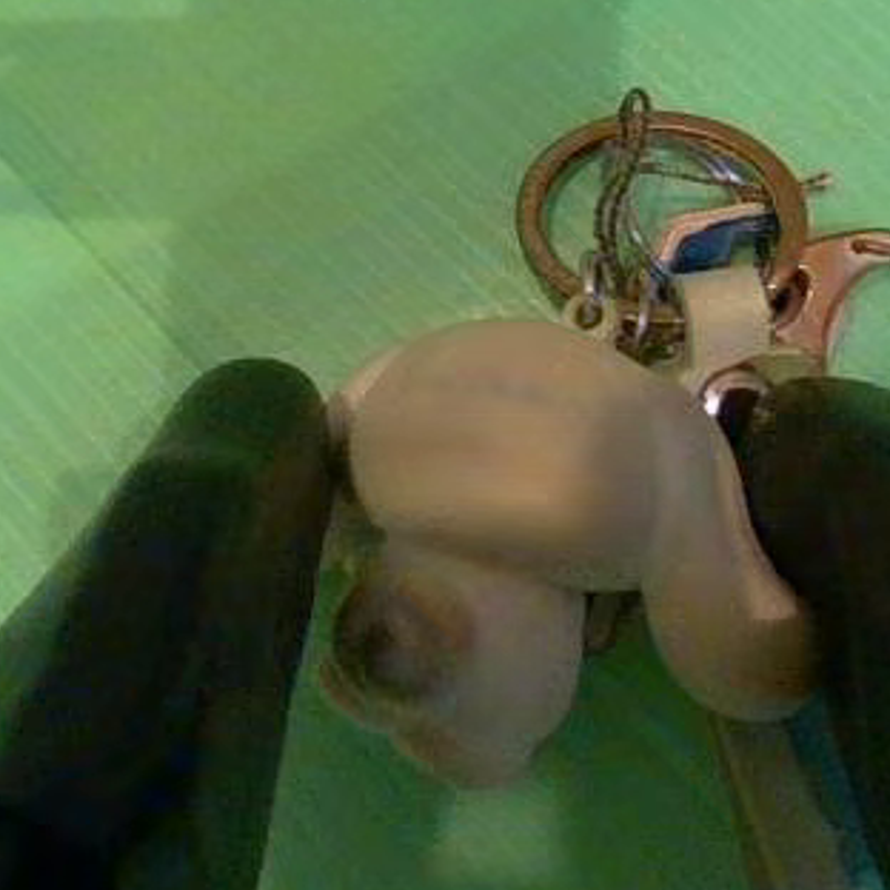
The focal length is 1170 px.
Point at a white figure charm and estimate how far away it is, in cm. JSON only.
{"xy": [529, 472], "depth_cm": 9.2}
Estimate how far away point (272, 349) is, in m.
0.117
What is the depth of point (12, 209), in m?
0.125
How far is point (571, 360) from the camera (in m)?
0.100
